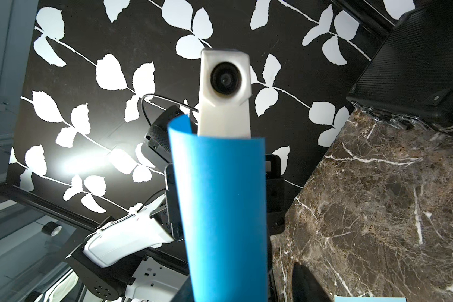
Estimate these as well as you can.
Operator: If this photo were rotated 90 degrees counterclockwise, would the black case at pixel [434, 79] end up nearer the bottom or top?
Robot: top
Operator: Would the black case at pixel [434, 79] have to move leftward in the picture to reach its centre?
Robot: yes
